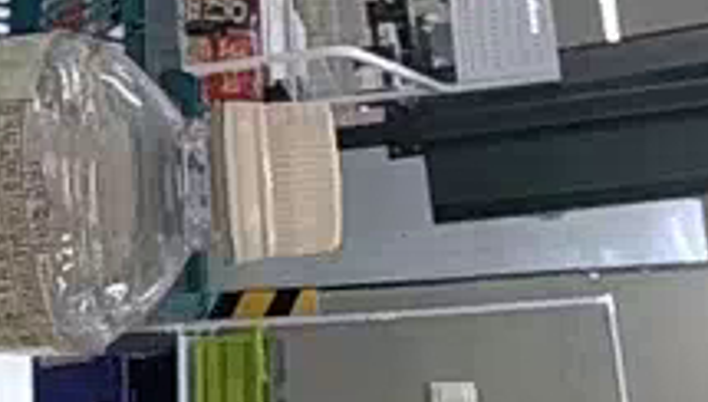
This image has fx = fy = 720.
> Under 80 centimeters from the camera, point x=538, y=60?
No
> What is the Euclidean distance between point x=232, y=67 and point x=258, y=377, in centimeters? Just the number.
91.8
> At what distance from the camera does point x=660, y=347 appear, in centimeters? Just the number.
205.5
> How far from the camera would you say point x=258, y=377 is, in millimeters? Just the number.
1879
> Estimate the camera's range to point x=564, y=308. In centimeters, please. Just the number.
210.9
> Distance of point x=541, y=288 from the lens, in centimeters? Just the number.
214.0
